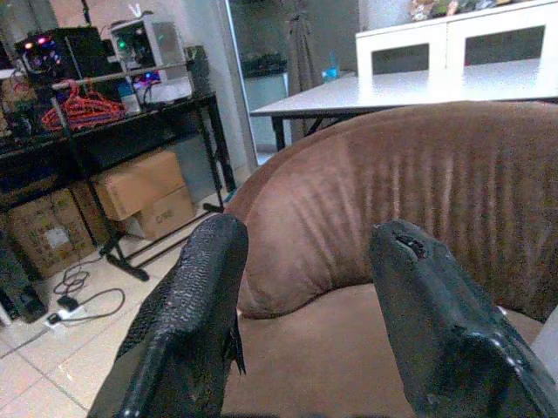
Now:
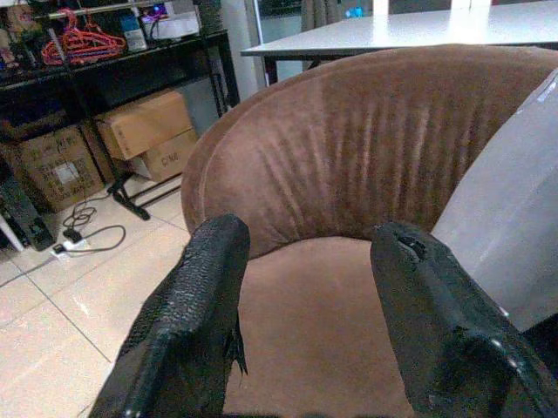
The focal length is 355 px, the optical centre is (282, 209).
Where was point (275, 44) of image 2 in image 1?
[279, 105]
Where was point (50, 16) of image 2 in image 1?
[53, 86]
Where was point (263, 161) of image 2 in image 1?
[298, 214]
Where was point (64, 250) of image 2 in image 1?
[59, 319]
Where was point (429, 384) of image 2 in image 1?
on the gripper
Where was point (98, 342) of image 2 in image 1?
out of view
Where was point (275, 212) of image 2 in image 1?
[310, 264]
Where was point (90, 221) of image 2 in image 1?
[84, 286]
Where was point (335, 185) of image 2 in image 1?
[367, 233]
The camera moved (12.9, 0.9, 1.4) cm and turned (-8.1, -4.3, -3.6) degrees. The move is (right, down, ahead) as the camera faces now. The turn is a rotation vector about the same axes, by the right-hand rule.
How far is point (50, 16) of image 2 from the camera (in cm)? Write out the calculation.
Match in image 1: (53, 86)
Lens distortion: small
With the camera's turn undone = (53, 86) rotated by (8.1, 4.3, 3.6) degrees = (86, 20)
Parallax in x = 86 - 50 = 36 px
Pixels from centre = 86 - 282 = -196 px
Depth = (focal length · move right - pixels from centre · move ahead) / parallax = (355 · 12.9 - (-196) · 1.4) / 36 = (4579.5 - (-274.4)) / 36 = 4853.9 / 36 = 134.8 cm
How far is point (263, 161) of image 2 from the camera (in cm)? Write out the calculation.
Match in image 1: (298, 214)
Lens distortion: small
With the camera's turn undone = (298, 214) rotated by (8.1, 4.3, 3.6) degrees = (326, 165)
Parallax in x = 326 - 263 = 63 px
Pixels from centre = 326 - 282 = 44 px
Depth = (focal length · move right - pixels from centre · move ahead) / parallax = (355 · 12.9 - 44 · 1.4) / 63 = (4579.5 - 61.6) / 63 = 4517.9 / 63 = 71.7 cm
